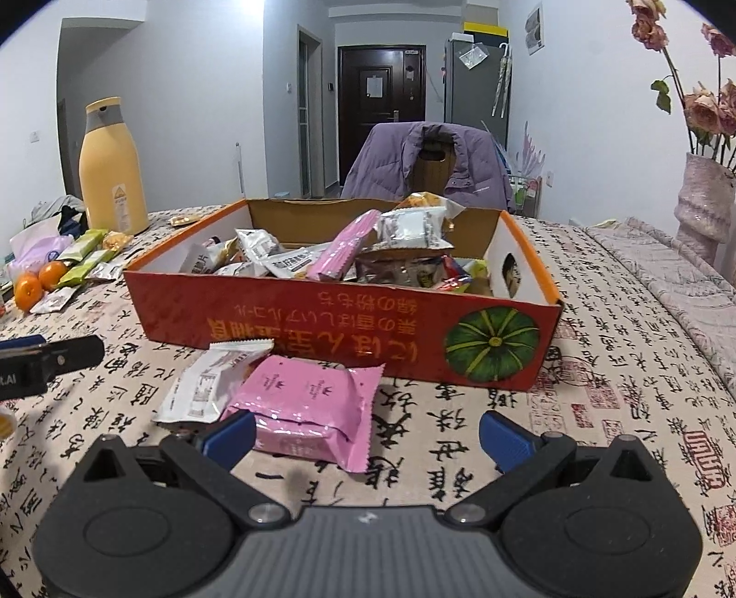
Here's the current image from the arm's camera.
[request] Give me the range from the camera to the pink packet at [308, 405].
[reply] 183 mm
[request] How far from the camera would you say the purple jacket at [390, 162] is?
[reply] 1081 mm
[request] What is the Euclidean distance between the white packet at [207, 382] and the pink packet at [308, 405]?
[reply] 69 mm
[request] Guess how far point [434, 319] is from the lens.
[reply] 196 mm
